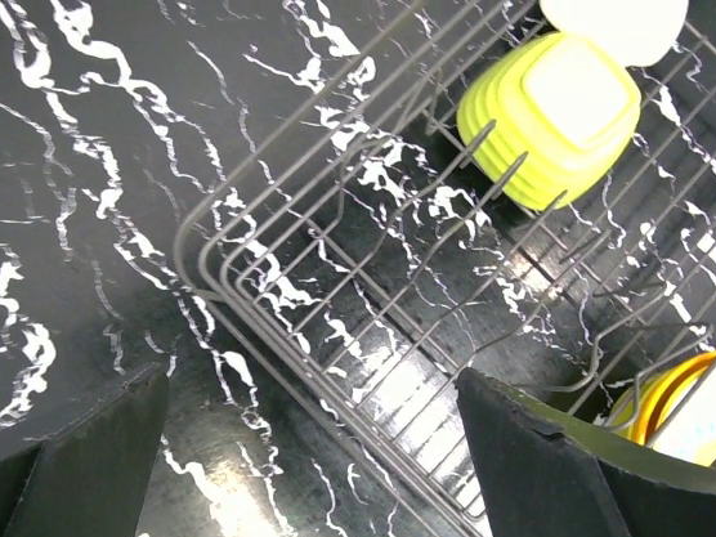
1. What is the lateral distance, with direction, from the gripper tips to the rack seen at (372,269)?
right 0.04 metres
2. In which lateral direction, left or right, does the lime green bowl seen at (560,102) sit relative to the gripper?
right
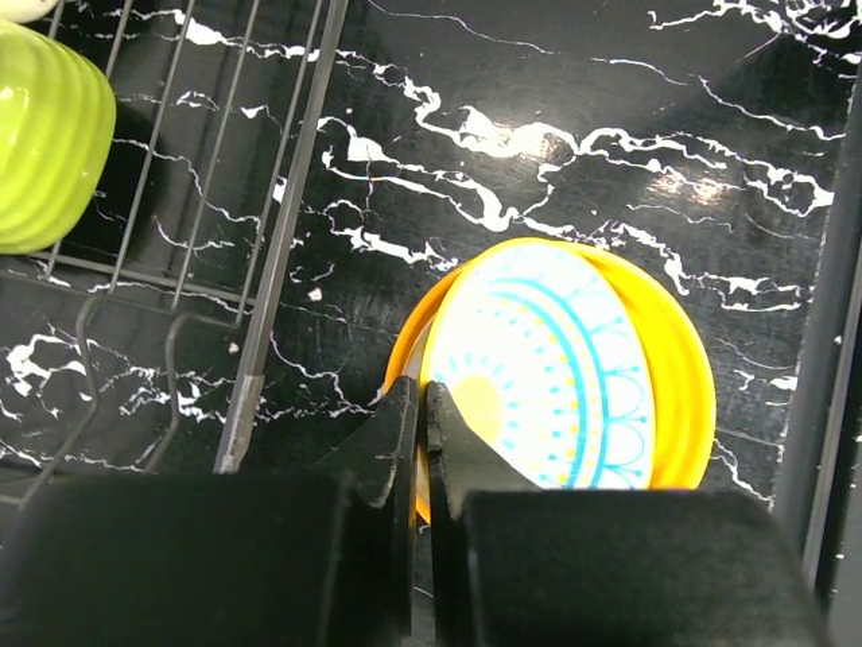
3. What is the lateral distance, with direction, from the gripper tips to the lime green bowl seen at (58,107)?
left 0.16 metres
